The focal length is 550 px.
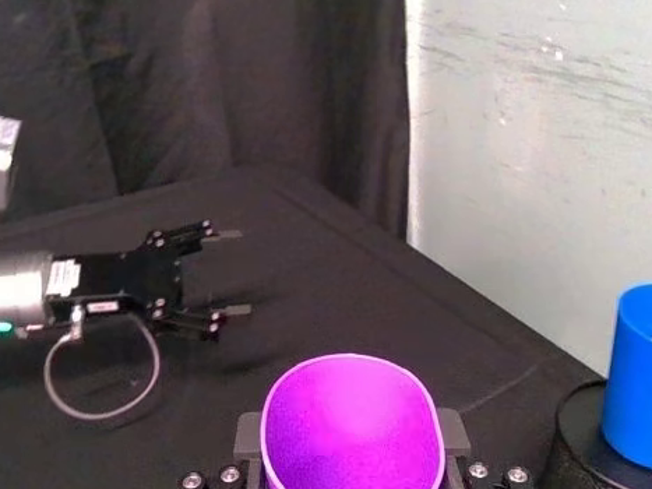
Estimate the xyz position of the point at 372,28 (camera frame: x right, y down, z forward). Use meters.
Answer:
(0.075, -0.354, 0.908)

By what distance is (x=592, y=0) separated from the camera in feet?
2.213

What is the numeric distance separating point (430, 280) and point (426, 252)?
1.719ft

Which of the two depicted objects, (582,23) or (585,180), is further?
(585,180)

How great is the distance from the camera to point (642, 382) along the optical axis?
0.263 m

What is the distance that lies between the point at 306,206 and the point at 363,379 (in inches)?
24.42

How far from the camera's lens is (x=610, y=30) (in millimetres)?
663

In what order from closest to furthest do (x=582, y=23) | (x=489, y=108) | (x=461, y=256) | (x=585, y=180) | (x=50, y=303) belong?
(x=50, y=303) < (x=582, y=23) < (x=585, y=180) < (x=489, y=108) < (x=461, y=256)

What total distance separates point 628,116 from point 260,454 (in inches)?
26.88

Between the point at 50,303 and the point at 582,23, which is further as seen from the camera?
the point at 582,23

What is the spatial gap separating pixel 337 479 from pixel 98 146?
0.733 meters

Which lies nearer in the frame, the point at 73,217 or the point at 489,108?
the point at 73,217

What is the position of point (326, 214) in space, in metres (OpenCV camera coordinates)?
(0.000, -0.041, 0.753)

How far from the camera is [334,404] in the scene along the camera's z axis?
0.167 m

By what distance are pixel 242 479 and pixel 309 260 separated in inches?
20.28

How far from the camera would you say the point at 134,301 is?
0.407 m

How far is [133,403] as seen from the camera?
424mm

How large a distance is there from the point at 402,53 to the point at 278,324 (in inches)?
24.03

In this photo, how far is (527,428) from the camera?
16.94 inches

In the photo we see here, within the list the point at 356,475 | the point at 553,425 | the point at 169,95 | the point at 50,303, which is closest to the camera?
the point at 356,475

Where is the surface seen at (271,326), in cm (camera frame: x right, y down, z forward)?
(-5.5, 8.2, 54.8)

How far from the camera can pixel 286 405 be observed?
161 millimetres

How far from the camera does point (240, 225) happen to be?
73.2cm
